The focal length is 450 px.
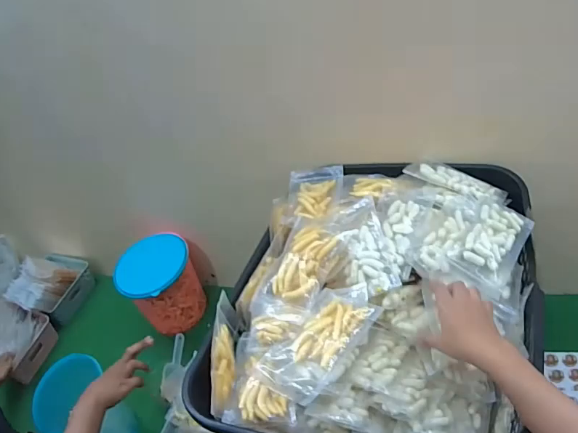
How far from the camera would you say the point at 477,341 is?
0.416m

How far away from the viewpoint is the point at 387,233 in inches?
25.70

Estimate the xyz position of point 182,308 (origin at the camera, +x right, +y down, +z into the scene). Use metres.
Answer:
(-0.284, 0.226, 1.115)

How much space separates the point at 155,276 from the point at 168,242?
0.101m

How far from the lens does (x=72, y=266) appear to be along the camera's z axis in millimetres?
1490

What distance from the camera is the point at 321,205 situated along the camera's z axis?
2.400 feet

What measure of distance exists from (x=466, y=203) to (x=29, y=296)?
4.522 feet

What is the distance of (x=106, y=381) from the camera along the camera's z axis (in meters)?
0.715

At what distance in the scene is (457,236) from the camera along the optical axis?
1.982ft

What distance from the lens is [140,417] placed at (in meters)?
0.945

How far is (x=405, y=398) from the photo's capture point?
19.04 inches

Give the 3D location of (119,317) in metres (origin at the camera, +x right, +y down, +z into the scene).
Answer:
(-0.657, 0.354, 1.564)

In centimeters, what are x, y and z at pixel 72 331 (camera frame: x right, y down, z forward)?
(-74.0, 35.1, 131.4)

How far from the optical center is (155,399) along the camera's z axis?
3.354 feet
